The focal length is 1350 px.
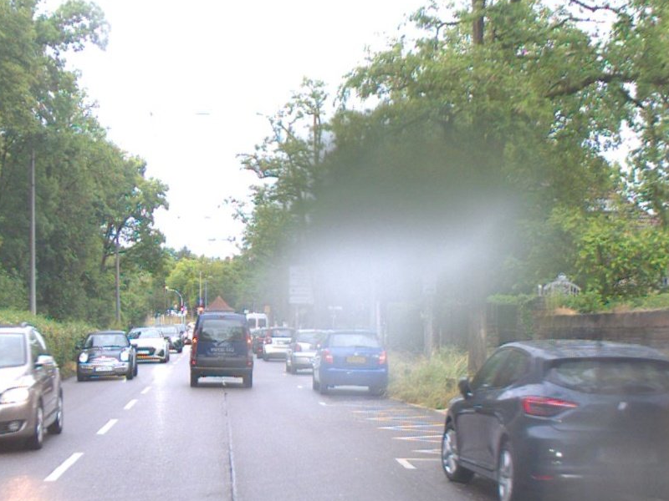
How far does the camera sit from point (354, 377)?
31.5m

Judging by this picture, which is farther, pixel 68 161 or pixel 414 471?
pixel 68 161

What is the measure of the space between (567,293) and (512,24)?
13.9 m

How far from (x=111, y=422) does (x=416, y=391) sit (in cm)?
917

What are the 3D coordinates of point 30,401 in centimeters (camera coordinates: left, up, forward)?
(387, -183, 1692)

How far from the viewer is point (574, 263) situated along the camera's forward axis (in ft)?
141

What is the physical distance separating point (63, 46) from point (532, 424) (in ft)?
199

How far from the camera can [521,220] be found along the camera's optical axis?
52.5 meters

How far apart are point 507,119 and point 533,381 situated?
12.5m

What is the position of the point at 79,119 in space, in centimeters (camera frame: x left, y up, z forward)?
(1481, 723, 7806)

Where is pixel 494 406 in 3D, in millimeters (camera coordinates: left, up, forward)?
(-1331, -1240, 11306)

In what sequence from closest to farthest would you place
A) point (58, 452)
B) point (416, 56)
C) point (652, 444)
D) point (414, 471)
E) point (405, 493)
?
point (652, 444) < point (405, 493) < point (414, 471) < point (58, 452) < point (416, 56)

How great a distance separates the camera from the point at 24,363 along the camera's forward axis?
17.6 m

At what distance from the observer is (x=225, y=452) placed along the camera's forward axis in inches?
647

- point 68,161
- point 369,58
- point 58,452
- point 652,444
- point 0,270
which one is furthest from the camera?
point 68,161

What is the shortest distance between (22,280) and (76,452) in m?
58.7

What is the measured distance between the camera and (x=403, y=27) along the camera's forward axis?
2601 centimetres

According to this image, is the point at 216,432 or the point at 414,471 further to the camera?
the point at 216,432

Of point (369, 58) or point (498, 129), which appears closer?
point (498, 129)

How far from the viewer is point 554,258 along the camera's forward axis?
43.0m

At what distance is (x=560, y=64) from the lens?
2514cm

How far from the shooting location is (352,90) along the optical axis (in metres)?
24.9

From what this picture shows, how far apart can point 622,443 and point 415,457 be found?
18.4 feet
